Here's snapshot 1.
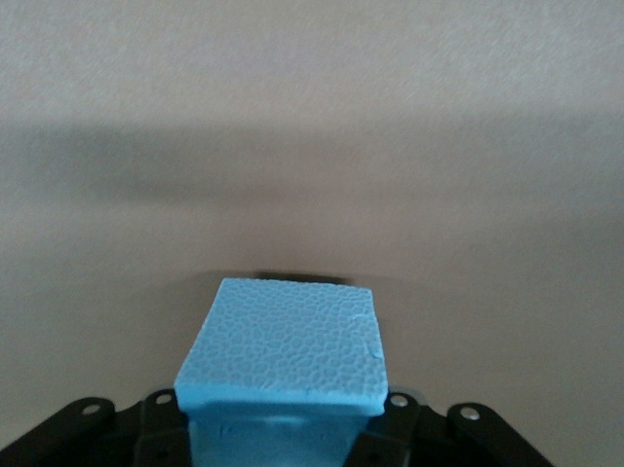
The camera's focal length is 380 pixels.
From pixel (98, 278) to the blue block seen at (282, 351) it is 94 mm.
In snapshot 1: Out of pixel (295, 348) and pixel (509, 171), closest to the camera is pixel (295, 348).
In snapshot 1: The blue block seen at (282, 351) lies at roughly 113 mm from the camera.
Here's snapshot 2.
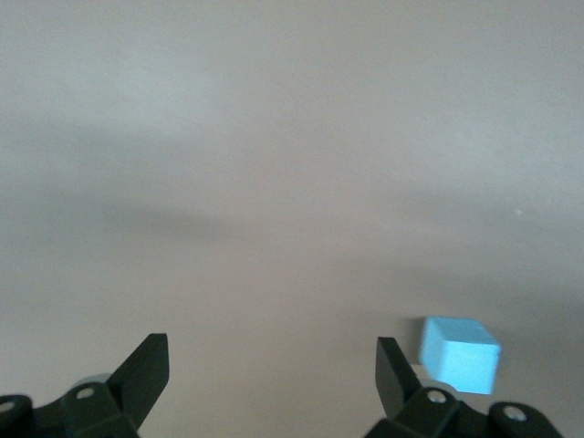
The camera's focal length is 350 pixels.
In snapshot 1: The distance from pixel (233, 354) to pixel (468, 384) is 122 mm.
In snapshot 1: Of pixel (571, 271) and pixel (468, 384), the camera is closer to pixel (571, 271).
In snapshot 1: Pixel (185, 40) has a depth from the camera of 127 mm.
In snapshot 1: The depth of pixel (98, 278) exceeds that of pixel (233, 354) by 47 mm.
